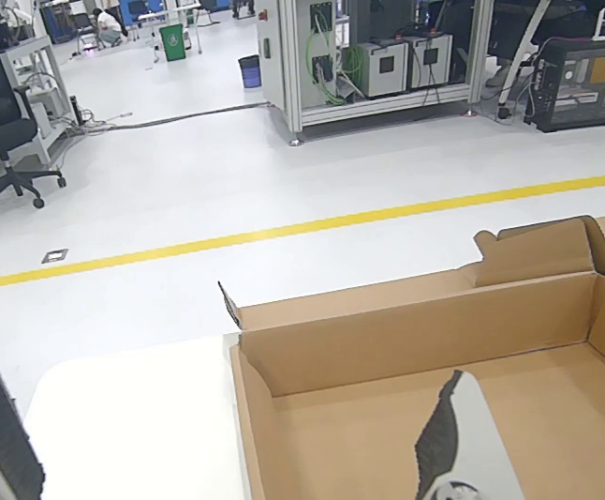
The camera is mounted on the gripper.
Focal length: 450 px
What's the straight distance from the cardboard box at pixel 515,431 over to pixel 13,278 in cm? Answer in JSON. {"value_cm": 228}
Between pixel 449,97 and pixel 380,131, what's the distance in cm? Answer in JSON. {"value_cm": 51}
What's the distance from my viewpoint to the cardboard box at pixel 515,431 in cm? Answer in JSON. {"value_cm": 35}
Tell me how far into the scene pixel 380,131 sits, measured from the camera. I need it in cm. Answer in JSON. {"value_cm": 316}
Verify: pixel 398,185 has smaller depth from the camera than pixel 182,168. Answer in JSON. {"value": true}
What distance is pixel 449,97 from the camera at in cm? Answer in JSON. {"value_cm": 330}
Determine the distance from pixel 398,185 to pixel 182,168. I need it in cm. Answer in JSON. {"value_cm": 135}
